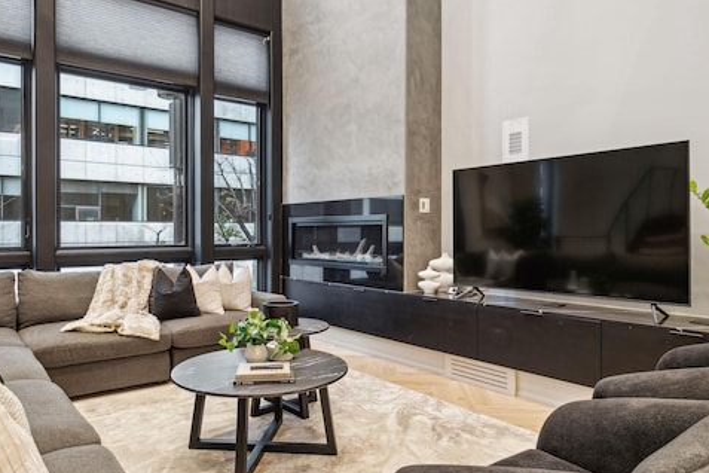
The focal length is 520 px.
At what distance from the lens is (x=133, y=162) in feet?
16.0

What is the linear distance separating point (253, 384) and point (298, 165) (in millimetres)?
3533

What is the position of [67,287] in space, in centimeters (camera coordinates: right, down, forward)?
(-217, 39, 387)

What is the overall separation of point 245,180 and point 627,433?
186 inches

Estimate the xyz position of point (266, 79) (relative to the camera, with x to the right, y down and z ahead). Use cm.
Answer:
(-98, -175, 568)

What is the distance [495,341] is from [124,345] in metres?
2.56

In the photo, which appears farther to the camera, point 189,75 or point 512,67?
point 189,75

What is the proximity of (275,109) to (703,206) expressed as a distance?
13.5 ft

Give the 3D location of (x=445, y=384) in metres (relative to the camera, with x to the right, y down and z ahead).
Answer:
(0.67, 1.10, 3.91)

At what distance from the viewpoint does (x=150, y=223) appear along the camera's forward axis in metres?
4.98

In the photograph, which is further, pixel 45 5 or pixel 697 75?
pixel 45 5

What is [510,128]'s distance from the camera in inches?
162

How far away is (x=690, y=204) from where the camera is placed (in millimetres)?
3079

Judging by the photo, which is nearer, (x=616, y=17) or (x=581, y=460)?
(x=581, y=460)

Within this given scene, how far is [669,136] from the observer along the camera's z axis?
3253 mm

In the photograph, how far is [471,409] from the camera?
336 cm

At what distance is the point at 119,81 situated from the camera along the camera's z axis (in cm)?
479

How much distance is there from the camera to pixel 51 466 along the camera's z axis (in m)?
1.58

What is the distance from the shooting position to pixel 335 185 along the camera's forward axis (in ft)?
16.8

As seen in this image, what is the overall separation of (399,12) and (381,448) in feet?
11.6

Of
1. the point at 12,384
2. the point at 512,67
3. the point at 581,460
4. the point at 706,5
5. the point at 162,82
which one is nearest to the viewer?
the point at 581,460

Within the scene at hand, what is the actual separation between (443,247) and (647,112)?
194 cm

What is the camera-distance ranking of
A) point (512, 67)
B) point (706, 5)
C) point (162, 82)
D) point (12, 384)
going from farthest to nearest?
point (162, 82)
point (512, 67)
point (706, 5)
point (12, 384)
